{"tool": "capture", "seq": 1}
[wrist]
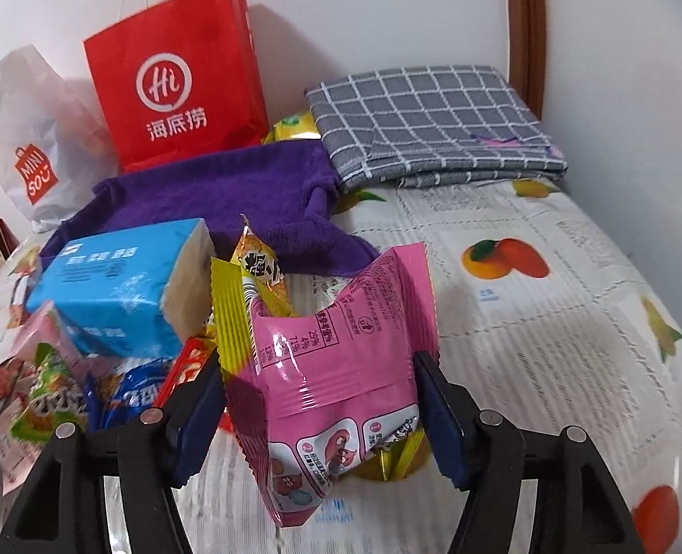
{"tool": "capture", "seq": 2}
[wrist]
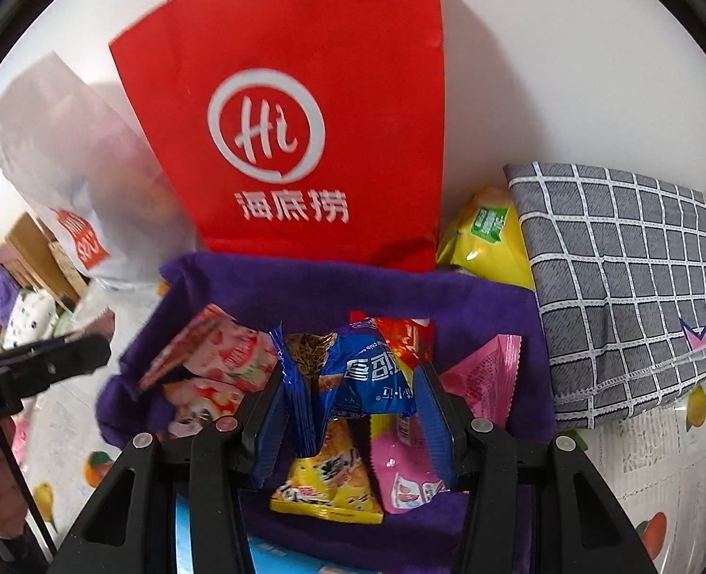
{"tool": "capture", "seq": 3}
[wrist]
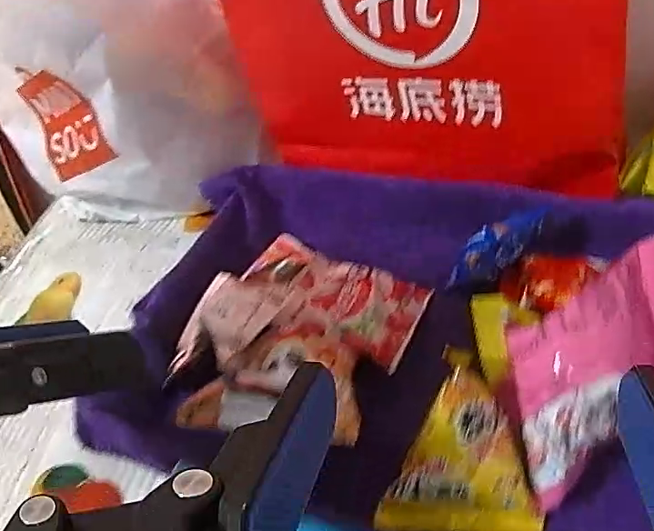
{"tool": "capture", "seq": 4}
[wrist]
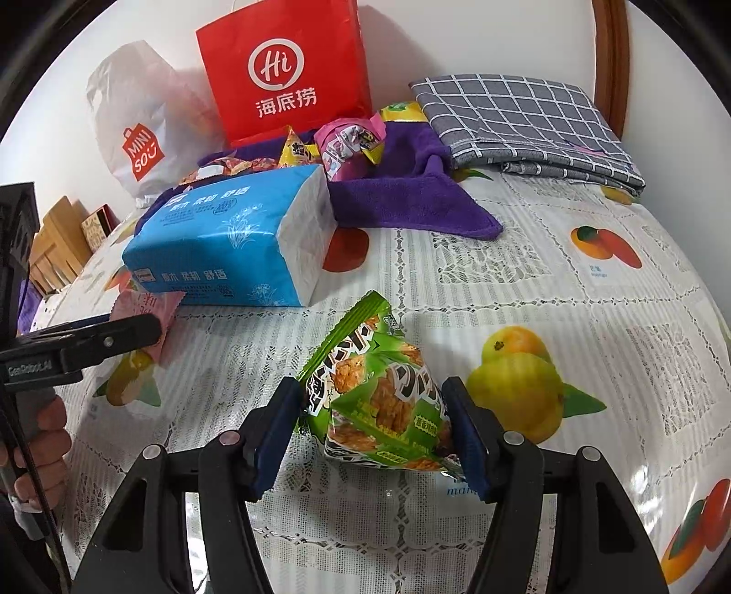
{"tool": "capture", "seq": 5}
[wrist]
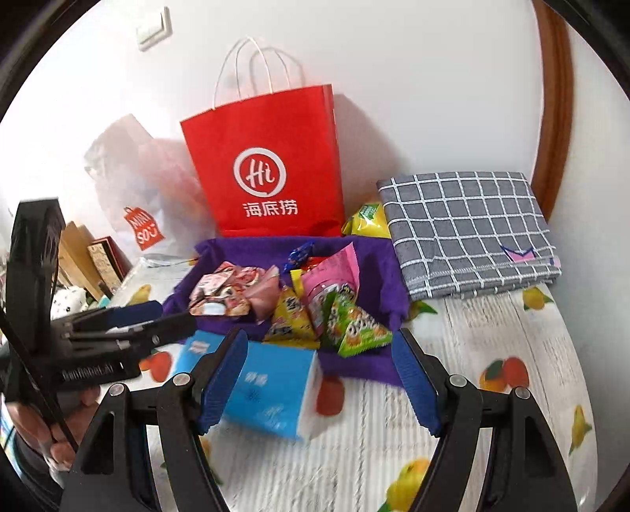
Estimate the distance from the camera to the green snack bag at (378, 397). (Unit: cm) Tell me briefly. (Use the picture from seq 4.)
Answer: Around 8.3 centimetres.
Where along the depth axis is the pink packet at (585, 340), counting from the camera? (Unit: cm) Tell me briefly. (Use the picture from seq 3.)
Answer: Maybe 19.9 centimetres.
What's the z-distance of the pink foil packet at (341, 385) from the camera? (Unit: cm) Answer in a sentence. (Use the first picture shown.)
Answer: The pink foil packet at (341, 385) sits about 9.0 centimetres away.
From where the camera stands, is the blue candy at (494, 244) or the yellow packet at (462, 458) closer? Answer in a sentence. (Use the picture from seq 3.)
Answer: The yellow packet is nearer.
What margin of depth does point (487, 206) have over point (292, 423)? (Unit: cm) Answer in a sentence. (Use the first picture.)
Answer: It's 21.5 centimetres deeper.
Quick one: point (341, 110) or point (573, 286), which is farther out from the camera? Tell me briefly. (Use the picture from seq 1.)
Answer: Point (341, 110).
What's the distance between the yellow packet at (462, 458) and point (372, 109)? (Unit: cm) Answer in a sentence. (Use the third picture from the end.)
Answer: It's about 20.4 centimetres.
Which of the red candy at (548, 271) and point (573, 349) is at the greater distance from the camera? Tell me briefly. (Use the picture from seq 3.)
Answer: The red candy at (548, 271).
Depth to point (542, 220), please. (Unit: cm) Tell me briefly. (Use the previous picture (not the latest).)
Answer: Roughly 20.2 centimetres.
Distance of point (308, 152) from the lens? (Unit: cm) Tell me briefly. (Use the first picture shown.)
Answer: 36.3 centimetres from the camera.
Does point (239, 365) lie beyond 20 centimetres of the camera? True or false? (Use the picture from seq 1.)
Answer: False
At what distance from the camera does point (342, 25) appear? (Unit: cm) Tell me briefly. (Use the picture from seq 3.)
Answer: 28.1 centimetres.
